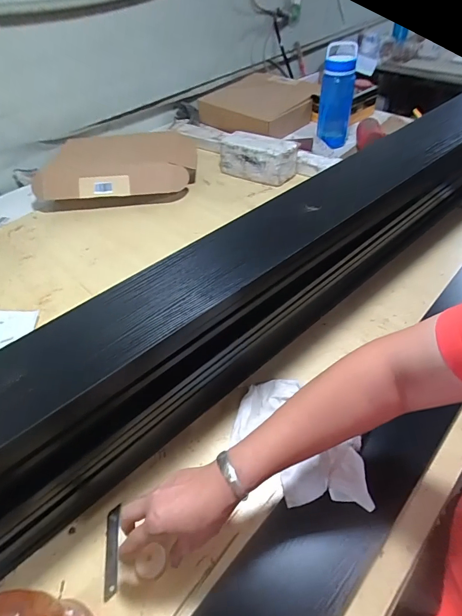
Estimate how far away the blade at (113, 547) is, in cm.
46.4
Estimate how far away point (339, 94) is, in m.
1.10
